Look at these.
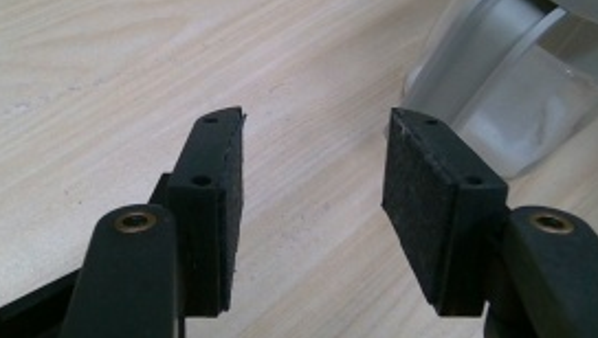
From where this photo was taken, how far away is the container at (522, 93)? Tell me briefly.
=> 17.2 cm, roughly.
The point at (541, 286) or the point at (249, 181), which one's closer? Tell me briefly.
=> The point at (541, 286), by the look of it.
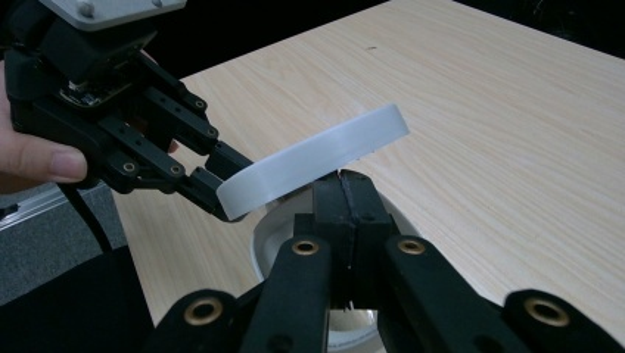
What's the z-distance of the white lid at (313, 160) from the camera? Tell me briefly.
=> 10.3 cm or so.
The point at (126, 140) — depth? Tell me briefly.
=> 16.8 cm.
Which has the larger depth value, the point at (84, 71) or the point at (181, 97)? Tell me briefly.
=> Probably the point at (181, 97).
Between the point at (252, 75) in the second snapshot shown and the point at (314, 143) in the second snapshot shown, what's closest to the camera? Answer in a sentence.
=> It's the point at (314, 143) in the second snapshot shown.
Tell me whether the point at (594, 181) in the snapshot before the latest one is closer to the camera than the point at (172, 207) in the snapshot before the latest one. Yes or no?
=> No.
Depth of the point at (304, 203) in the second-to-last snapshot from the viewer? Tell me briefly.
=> Around 19.0 cm.
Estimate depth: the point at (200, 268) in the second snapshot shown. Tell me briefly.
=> About 25.5 cm from the camera.
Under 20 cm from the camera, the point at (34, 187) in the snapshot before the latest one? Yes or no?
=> Yes.
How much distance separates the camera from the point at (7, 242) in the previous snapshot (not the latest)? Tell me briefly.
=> Somewhere near 16.0 cm.
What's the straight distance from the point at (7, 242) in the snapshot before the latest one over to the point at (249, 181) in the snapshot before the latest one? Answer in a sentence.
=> I'd say 8.8 cm.
